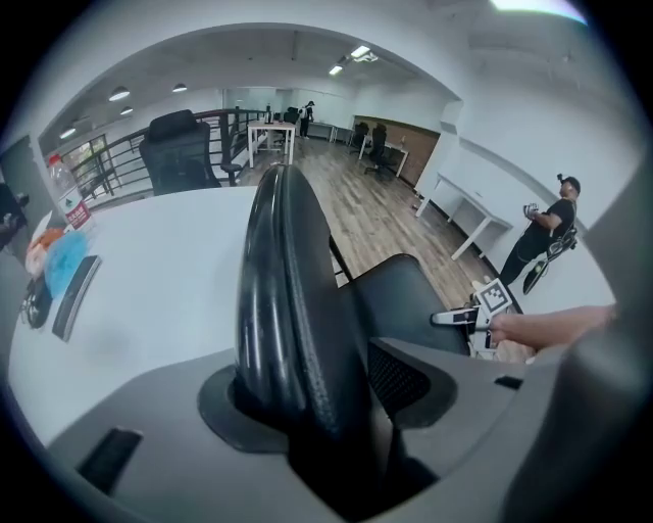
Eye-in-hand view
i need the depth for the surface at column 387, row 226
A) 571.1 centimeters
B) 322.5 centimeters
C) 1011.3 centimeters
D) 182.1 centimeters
D
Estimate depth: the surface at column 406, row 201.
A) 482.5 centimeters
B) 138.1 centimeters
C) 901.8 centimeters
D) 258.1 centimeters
D
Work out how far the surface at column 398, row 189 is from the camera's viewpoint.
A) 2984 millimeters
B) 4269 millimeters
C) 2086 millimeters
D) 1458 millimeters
A
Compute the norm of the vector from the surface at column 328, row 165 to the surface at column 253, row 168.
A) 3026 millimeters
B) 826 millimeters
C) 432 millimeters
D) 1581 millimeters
D
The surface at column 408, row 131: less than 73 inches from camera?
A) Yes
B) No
B
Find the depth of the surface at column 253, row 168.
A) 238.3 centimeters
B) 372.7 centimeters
A
